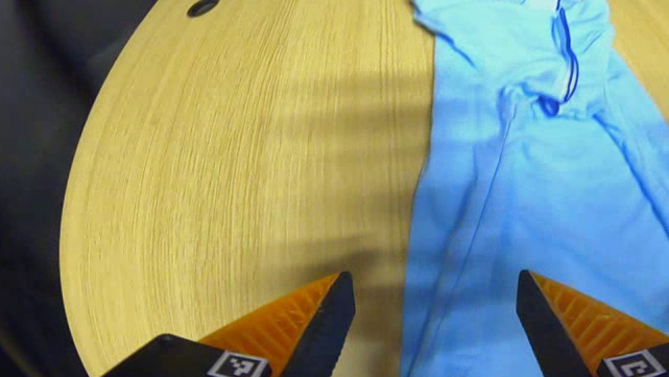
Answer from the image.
Say which is nearer to the lens: the wooden table at x=236, y=168 or the blue shirt at x=540, y=209.
Answer:
The blue shirt
The surface at x=393, y=191 is further than the surface at x=495, y=328 by how much? Answer in mm.
Answer:
60 millimetres
From this vantage point, how far off is the surface at x=495, y=147? Answer in mm.
Answer:
240 millimetres
In this photo, does the surface at x=255, y=330 lie less than 200 millimetres from the point the shot was taken from?
Answer:
Yes
Camera distance of the surface at x=529, y=208? Answer in mm.
Answer:
219 millimetres
Going by depth from the camera, is the surface at x=286, y=319 the nearer one relative to the surface at x=210, y=327?
Answer:
Yes
